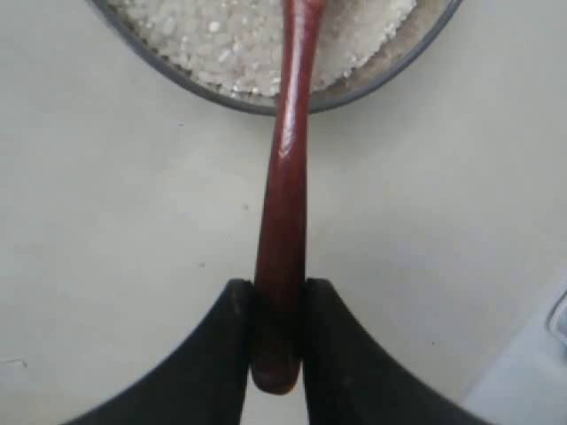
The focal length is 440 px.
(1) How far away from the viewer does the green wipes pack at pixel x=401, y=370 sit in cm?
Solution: Not in the image.
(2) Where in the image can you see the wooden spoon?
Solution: x=285, y=204
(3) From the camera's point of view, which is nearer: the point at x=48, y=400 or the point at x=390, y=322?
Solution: The point at x=48, y=400.
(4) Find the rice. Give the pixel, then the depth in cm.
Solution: x=222, y=35, 12.5 cm
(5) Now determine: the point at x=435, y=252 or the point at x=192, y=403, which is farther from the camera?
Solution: The point at x=435, y=252.
